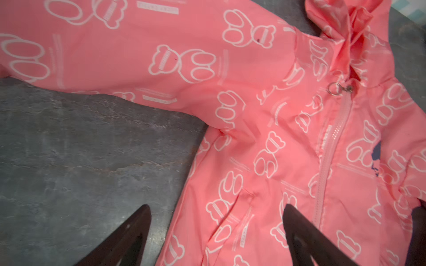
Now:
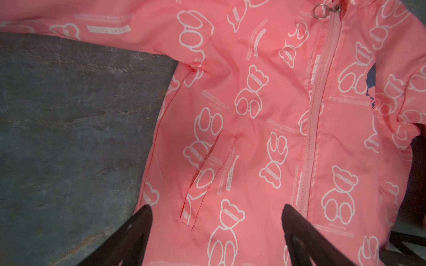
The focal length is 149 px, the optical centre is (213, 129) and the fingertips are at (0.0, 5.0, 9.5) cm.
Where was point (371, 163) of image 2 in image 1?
[373, 232]
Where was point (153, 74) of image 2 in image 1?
[187, 131]
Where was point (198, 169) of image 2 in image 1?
[217, 224]
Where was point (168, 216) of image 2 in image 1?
out of view
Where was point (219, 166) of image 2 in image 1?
[236, 223]
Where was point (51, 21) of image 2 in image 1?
[115, 89]
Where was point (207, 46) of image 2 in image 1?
[238, 119]
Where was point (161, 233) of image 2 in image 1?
out of view
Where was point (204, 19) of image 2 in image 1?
[238, 98]
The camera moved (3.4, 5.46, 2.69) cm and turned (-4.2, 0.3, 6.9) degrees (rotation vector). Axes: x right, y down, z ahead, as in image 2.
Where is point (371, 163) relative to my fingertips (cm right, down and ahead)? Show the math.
Same point in image 1: (373, 232)
Lens distortion: small, but non-square pixels can throw off triangulation
Depth ≈ 21.6 cm
Right of the camera ≈ 22.9 cm
Down from the camera ≈ 4.6 cm
Offset = (right, down, depth) − fingertips = (22.9, 4.6, 21.6) − (0.0, 5.0, 9.5) = (22.9, -0.4, 12.1) cm
Between the fingers? no
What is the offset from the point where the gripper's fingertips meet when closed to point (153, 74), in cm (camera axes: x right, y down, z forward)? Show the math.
Same point in image 1: (187, 131)
Lens distortion: small
Without the rotation = (187, 131) rotated by (4.2, -0.3, -6.9) degrees = (186, 123)
Parallax in y = 123 − 74 = 49 px
Pixels from centre = 123 − 129 = -6 px
Depth = (focal length × move down − pixels from centre × move ahead) ÷ parallax = (149 × 5.46 − (-6) × 2.69) ÷ 49 = (813.54 − (-16.14)) ÷ 49 = 829.68 ÷ 49 = 16.9 cm
Right of the camera ≈ -6.8 cm
Down from the camera ≈ -5.9 cm
Offset = (right, down, depth) − fingertips = (-6.8, -5.9, 16.9) − (0.0, 5.0, 9.5) = (-6.8, -10.9, 7.4) cm
Between the fingers? no
